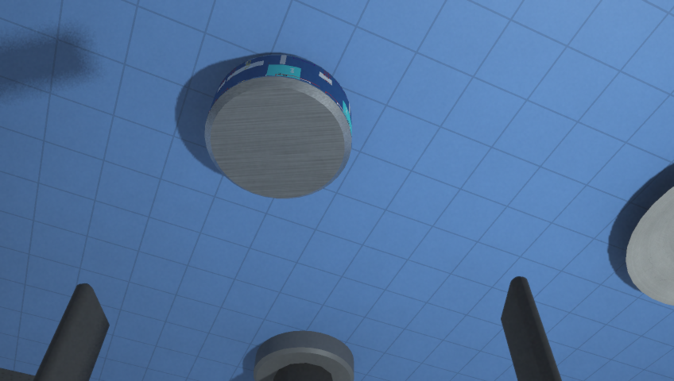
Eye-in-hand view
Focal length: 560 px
Input: Length of the straight line joining the can seen at column 280, row 127 and the point at column 48, row 178?
Output: about 18.1 cm
Input: closer to camera: the point at column 149, row 271 or the can seen at column 280, row 127?
Output: the can seen at column 280, row 127
Input: Give me the range from the camera to the point at column 283, row 112.
Output: about 30.7 cm
Input: depth from camera for the point at column 384, row 5
Output: about 30.5 cm
Input: Can you tell me whether the point at column 48, row 178 or the point at column 527, row 28 is closer to the camera?
Output: the point at column 527, row 28
Input: camera to the point at column 494, row 278 distance pls
Output: about 44.0 cm
Input: How far does the camera sit from the point at column 517, row 157?
Output: about 36.7 cm
Input: What's the 3D distance the point at column 384, row 5 to the point at column 149, row 271?
Output: about 27.4 cm
